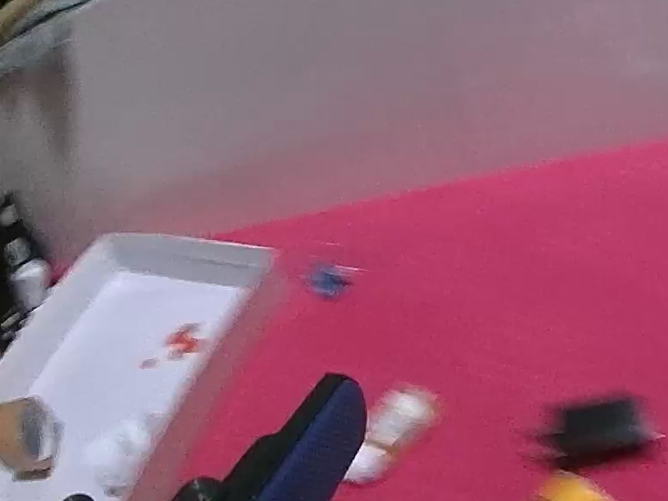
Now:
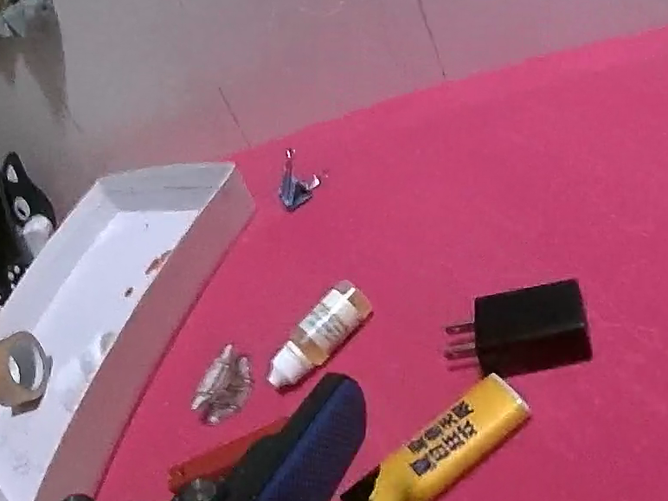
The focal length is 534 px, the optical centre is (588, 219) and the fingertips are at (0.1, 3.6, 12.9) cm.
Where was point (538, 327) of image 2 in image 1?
[614, 435]
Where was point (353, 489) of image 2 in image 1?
out of view
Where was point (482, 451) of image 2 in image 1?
out of view
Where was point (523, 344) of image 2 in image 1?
[596, 448]
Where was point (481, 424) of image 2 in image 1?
out of view
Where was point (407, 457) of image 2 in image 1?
out of view
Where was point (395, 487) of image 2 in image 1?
out of view
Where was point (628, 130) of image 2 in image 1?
[658, 243]
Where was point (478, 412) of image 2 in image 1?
out of view
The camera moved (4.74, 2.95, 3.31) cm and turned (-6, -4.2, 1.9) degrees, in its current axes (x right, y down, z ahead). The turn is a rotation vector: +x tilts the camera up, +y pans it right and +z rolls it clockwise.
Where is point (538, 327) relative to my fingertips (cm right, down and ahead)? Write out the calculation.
Same point in image 1: (614, 435)
Lens distortion: small
Without the rotation = (614, 435) rotated by (6, 4.2, -1.9) degrees = (658, 372)
Parallax in x = 658 - 538 = 120 px
Pixels from centre = 658 - 588 = 70 px
Depth = (focal length * move right - pixels from centre * move ahead) / parallax = (534 * 4.74 - 70 * 3.31) / 120 = (2531.16 - 231.7) / 120 = 2299.46 / 120 = 19.2 cm
Right of the camera = (x - centre x) * depth / focal length = (538 - 588) * 19.2 / 534 = -1.8 cm
Down from the camera = (y - centre y) * depth / focal length = (327 - 219) * 19.2 / 534 = 3.9 cm
From the fingertips = (right, down, depth) - fingertips = (-1.8, 3.9, 19.2) - (0.1, 3.6, 12.9) = (-1.9, 0.3, 6.3) cm
Between the fingers? no
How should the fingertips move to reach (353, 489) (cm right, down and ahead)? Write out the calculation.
Same point in image 1: out of view, so can't triangulate
Depth: about 15.8 cm
Right of the camera: about -8.3 cm
Down from the camera: about 9.5 cm
From the fingertips = (right, down, depth) - fingertips = (-8.3, 9.5, 15.8) - (0.1, 3.6, 12.9) = (-8.4, 5.9, 2.9) cm
Between the fingers? no
